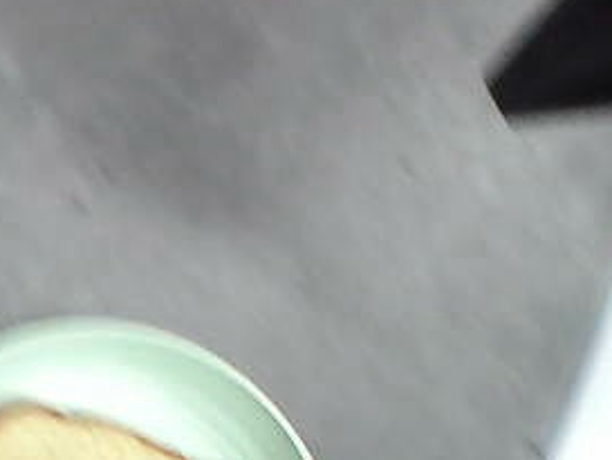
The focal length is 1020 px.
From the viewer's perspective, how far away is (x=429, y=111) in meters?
0.601

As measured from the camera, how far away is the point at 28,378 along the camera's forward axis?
445 mm

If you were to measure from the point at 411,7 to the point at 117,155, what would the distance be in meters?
0.222

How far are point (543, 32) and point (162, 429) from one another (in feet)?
0.903

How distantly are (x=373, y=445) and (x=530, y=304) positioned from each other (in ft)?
0.416

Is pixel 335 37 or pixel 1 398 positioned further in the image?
pixel 335 37

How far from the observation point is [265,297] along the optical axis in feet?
1.662

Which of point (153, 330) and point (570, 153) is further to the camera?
point (570, 153)

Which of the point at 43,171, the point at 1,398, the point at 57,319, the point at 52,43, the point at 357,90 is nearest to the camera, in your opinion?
the point at 1,398

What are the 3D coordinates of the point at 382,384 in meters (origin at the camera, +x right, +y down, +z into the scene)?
(0.037, 0.076, 0.503)

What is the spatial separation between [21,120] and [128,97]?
0.060m

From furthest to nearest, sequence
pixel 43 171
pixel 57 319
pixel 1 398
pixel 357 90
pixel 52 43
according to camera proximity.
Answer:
pixel 357 90
pixel 52 43
pixel 43 171
pixel 57 319
pixel 1 398

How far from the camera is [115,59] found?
552mm

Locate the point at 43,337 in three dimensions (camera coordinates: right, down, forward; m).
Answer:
(-0.119, 0.049, 0.454)

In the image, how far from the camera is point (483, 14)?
65.3 centimetres

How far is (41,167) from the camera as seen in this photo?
0.505 meters

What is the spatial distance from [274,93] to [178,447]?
0.216 m

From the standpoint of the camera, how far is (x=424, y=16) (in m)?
0.638

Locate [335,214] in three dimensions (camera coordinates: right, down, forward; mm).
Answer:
(15, -8, 545)

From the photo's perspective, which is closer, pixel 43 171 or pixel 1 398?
pixel 1 398

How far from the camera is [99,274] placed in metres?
0.485

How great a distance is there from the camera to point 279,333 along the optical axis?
499mm

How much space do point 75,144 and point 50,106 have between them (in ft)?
0.087
